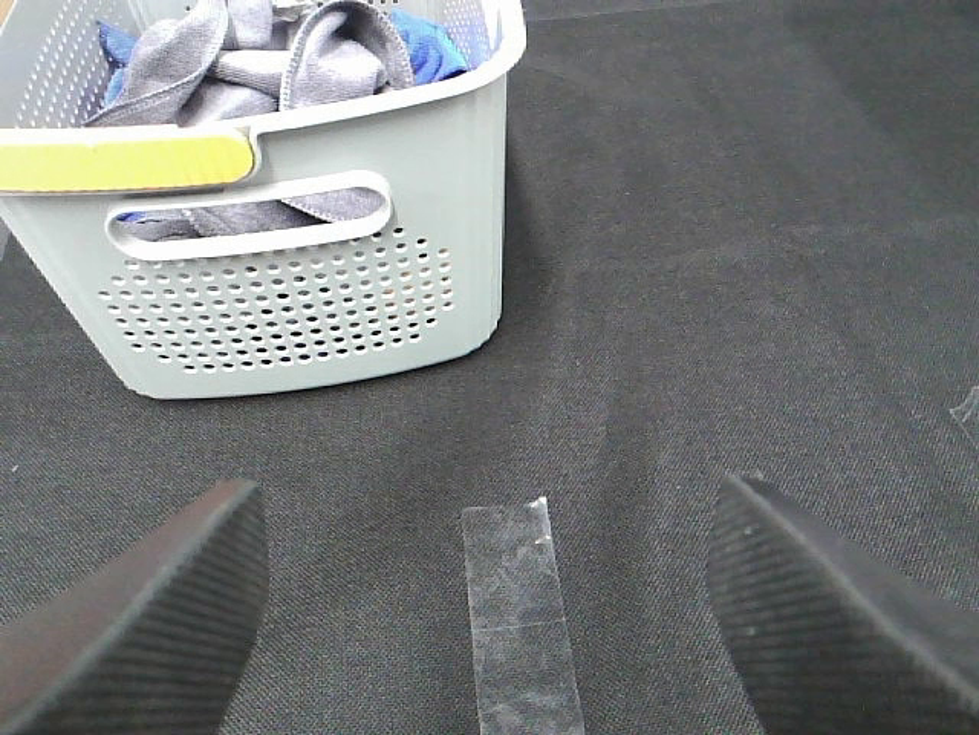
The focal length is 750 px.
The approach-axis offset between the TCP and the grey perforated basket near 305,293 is 10.1 inches.
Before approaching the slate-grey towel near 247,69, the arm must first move 5.4 inches left and 2.3 inches up.
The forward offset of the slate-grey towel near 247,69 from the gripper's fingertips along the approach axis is 14.9 inches.
